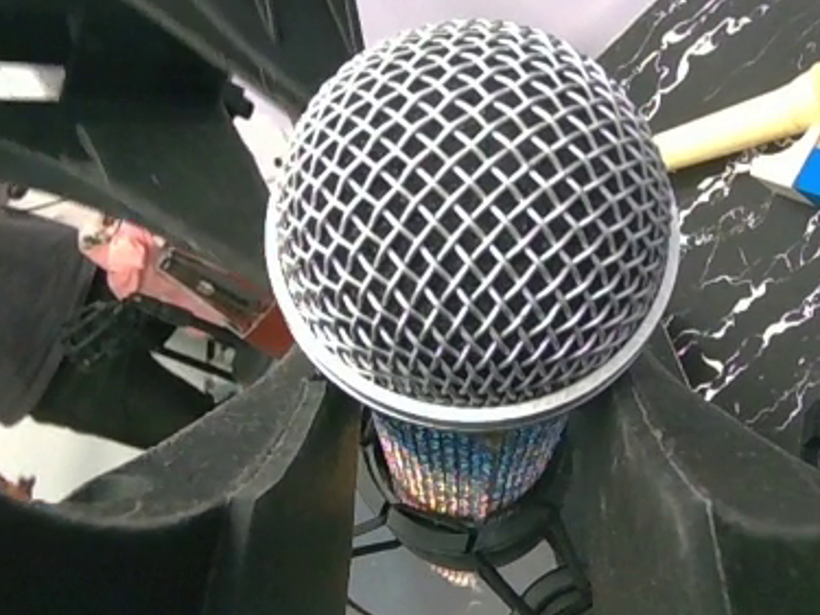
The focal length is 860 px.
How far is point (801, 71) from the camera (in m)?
0.66
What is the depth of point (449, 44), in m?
0.10
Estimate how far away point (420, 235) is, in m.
0.09
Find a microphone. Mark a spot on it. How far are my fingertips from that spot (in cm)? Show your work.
Where the fingertips would meet: pixel (477, 324), depth ≈ 14.9 cm
Microphone: pixel (473, 222), depth ≈ 9.3 cm
Forward = object depth - fingertip depth = 9.3 - 14.9 = -5.6 cm
Right of the fingertips ≈ 0.0 cm
Down from the fingertips ≈ -1.8 cm
Distance = √(forward² + right² + down²) = √((-5.6)² + 0.0² + (-1.8)²) = 5.9 cm
